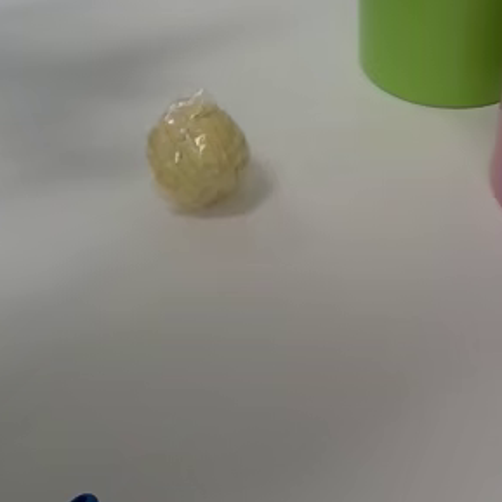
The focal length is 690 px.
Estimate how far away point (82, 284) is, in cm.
40.7
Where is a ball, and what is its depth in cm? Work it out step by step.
Location: (200, 155)
Endpoints: (161, 192), (234, 119)
Size in pixels = sqrt((234 - 161)^2 + (192 - 119)^2) = 103 px
True size ≈ 6.4 cm
Distance from the camera = focal length * true size / size in pixels = 690 * 6.4 / 103 = 42.9 cm
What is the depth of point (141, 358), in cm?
37.3
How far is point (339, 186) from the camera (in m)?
0.471
